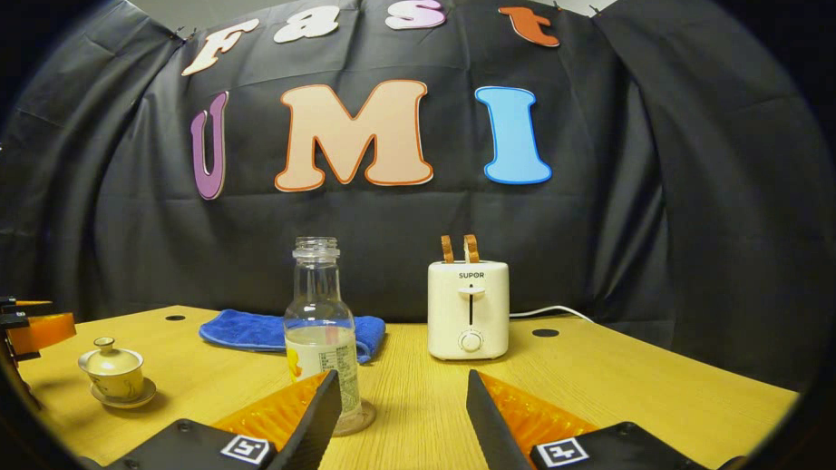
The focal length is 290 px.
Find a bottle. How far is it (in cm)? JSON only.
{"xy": [317, 317], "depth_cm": 19.5}
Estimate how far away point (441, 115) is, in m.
0.578
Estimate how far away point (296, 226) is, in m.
0.622
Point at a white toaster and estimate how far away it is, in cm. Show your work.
Pixel: (467, 285)
Edge pixels: (427, 310), (509, 310)
Span in the image = 509 − 427 = 82 px
True span ≈ 11.3 cm
Distance from the camera = focal length × true span ÷ span in the image = 290 × 11.3 ÷ 82 = 40.0 cm
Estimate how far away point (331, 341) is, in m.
0.193
